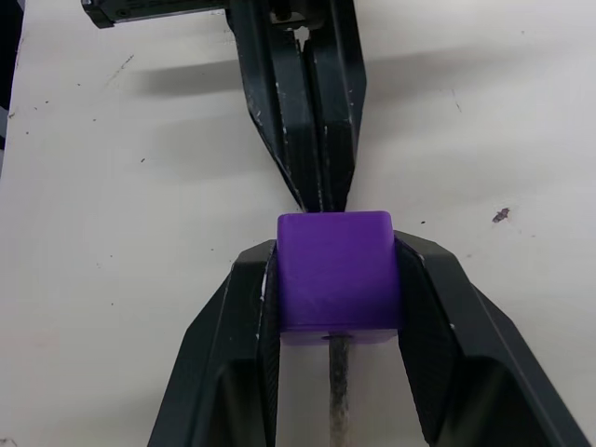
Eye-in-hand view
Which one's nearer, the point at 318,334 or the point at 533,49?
The point at 318,334.

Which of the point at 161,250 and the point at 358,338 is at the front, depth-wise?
The point at 358,338.

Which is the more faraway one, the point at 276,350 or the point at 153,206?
The point at 153,206.

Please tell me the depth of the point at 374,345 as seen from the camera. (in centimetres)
9.7 cm.

